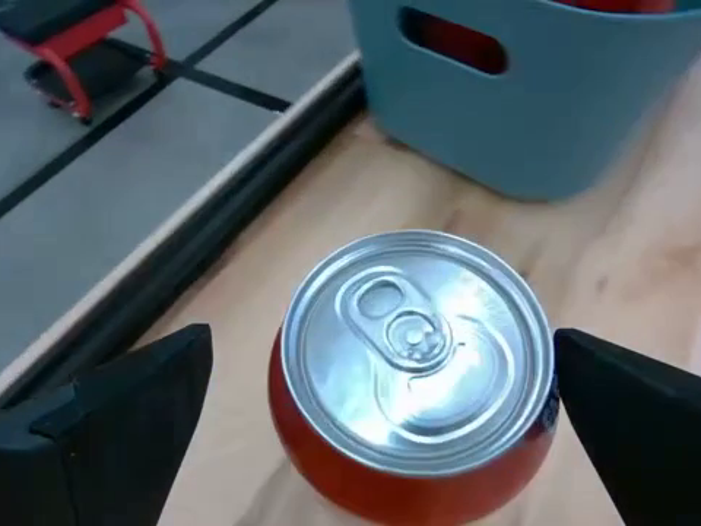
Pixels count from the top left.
1. point (12, 184) or the red soda can at (414, 351) nearer to camera
red soda can at (414, 351)
2. Range to point (599, 133) (inches)? Leave out the unit.
9.1
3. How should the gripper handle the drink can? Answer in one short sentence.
Hold it upright by its sides and squeeze gently so it doesn't dent.
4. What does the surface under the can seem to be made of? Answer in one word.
Wood
5. Kindly provide the distance between point (212, 402) and the red soda can at (414, 351). Report lengths in inches. Leave out the unit.
5.5
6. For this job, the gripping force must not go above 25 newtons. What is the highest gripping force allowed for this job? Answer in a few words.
25 newtons
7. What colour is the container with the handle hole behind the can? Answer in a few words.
Greyish blue
